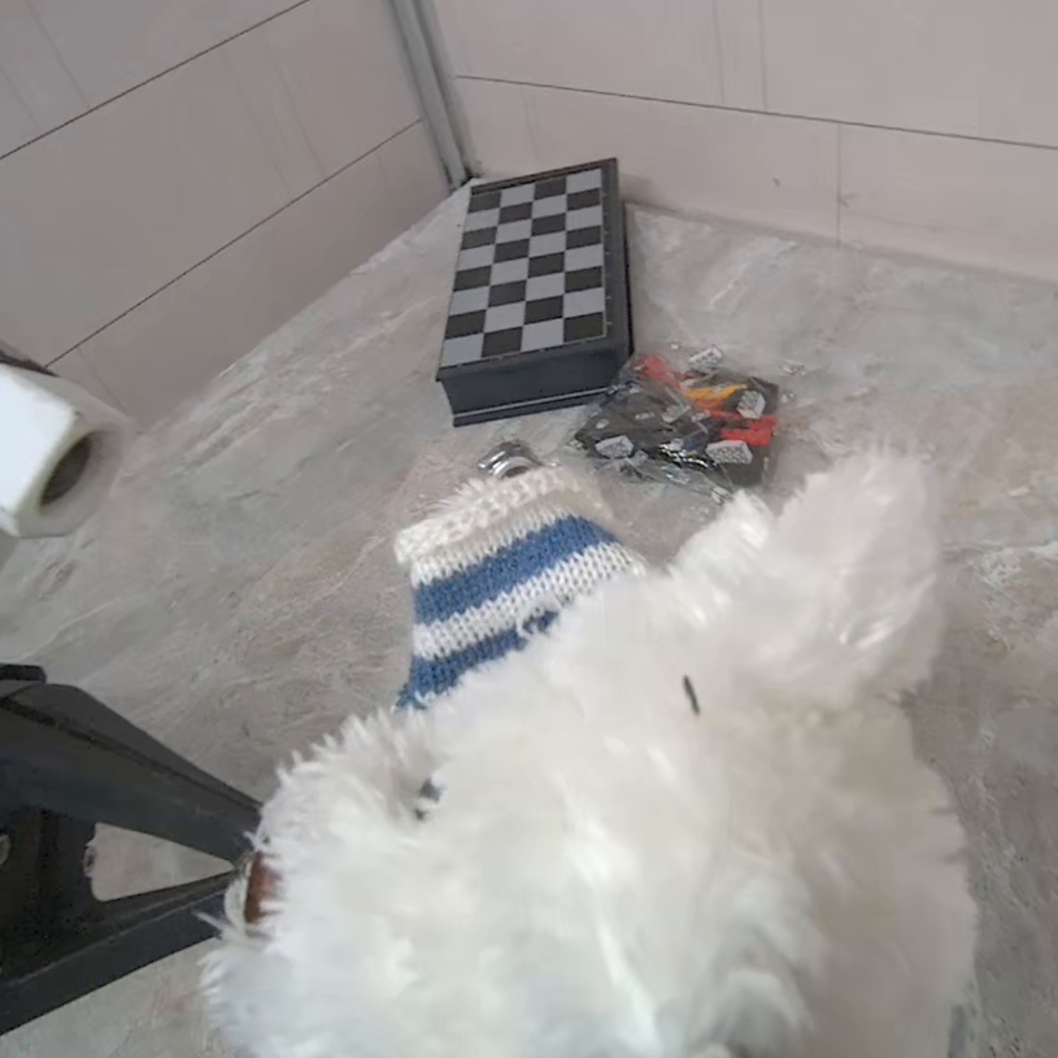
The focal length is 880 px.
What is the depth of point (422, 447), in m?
0.578
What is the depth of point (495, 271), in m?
0.634
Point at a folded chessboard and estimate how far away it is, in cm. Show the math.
Pixel: (539, 283)
Edges: (448, 299), (629, 287)
Apparent span = √((629 - 448)² + (299 - 287)²) = 181 px
Real span ≈ 13.0 cm
Depth = focal length · real span / apparent span = 880 · 13.0 / 181 = 63.2 cm
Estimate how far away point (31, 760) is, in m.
0.187
